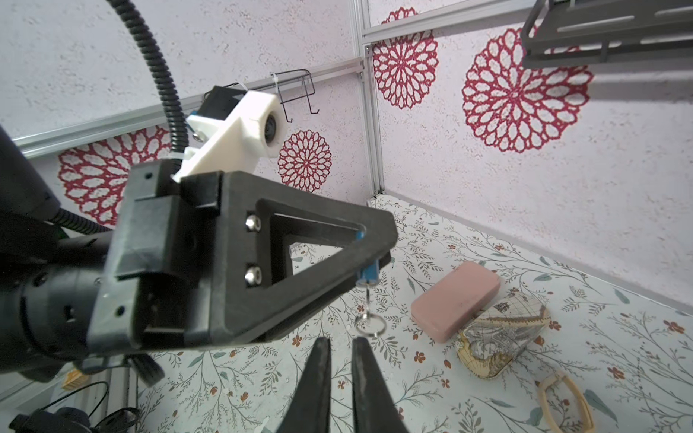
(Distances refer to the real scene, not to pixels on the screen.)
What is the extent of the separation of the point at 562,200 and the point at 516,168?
0.097m

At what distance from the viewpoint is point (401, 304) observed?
0.471m

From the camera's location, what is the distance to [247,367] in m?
0.423

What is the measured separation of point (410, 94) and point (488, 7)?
24.0 cm

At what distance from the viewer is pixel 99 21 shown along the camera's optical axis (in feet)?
1.268

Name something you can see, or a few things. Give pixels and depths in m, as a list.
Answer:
- pink block (455, 301): 0.421 m
- walls (606, 224): 0.452 m

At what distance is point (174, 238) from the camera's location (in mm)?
85

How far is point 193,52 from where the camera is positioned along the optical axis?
47.1 centimetres

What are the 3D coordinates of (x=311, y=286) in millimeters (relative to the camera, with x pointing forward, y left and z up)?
(101, 14, -26)

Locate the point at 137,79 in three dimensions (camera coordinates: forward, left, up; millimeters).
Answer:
(435, 375, 230)

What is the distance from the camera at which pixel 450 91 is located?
56.2 centimetres

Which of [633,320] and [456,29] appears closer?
[633,320]

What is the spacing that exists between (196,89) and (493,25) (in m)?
0.579

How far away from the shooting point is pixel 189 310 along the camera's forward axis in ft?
0.302

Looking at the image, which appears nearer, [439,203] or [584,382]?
[584,382]

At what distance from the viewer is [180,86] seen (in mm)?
474

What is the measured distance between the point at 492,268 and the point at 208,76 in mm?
677

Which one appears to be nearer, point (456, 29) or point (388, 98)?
point (456, 29)
